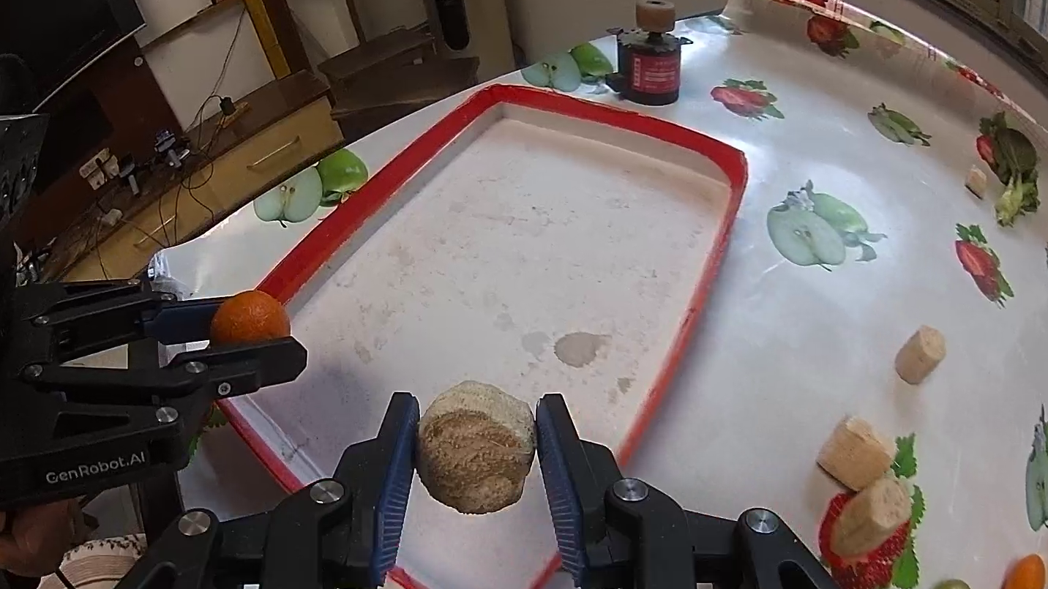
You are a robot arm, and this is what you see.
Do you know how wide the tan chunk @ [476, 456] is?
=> 0.028 m
